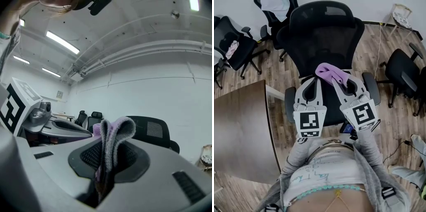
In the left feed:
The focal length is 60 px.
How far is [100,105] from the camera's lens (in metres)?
2.100

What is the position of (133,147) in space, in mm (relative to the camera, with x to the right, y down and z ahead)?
(32, 50, 62)

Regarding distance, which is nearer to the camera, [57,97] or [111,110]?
[111,110]

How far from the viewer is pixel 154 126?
293 millimetres

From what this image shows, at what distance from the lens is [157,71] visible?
3.765 feet

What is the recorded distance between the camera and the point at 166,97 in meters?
0.941

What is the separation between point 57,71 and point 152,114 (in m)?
5.216

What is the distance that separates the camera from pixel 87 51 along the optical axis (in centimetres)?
207.6

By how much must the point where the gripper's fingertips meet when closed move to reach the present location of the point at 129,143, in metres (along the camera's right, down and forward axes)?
(0.026, -0.004, -0.037)

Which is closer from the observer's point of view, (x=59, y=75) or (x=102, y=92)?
(x=102, y=92)

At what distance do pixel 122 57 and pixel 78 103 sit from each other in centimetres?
277.4

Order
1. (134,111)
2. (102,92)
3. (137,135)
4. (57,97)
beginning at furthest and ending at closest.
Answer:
(57,97) → (102,92) → (134,111) → (137,135)

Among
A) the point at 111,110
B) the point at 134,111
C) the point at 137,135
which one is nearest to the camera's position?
the point at 137,135

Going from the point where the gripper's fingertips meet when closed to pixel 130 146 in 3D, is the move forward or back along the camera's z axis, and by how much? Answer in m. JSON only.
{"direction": "back", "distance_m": 0.041}

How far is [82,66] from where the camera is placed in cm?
268.5

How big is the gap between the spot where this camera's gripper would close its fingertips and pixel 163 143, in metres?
0.353

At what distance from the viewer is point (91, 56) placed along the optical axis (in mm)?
2329

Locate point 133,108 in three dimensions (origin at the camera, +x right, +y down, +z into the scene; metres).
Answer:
(0.649, 0.055, 1.366)

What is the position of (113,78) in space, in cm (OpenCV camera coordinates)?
(23.6, -94.3, 201.8)

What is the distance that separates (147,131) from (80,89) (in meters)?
3.638

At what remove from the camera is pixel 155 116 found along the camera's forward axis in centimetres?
103.1

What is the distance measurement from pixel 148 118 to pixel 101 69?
9.534ft

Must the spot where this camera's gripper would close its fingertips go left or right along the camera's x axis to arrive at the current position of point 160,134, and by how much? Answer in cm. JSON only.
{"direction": "right", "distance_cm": 28.7}

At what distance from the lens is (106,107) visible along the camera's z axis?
1898 mm

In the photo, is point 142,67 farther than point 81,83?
No

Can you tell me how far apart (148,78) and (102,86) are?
151.6 centimetres

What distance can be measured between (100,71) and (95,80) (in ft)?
1.532
